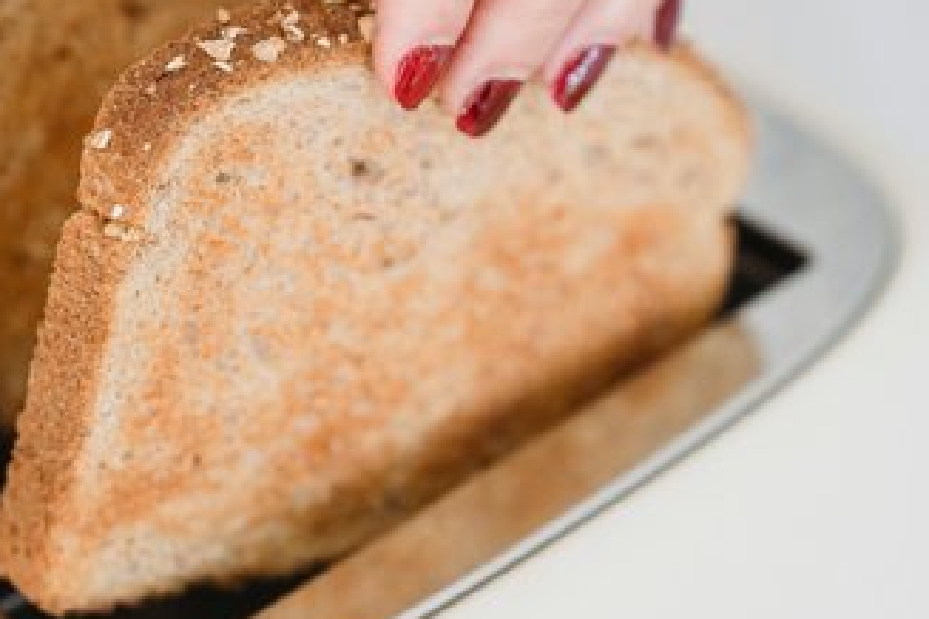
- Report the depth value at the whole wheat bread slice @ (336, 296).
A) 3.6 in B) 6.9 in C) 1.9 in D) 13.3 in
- D
